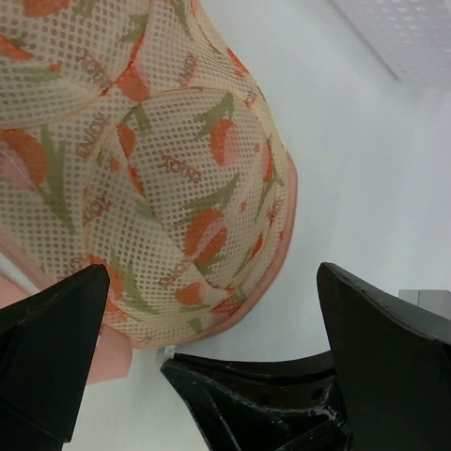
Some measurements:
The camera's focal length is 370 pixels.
The approach-axis offset between the TCP and the bra is 6.0 cm.
The bra is positioned to the gripper's left.
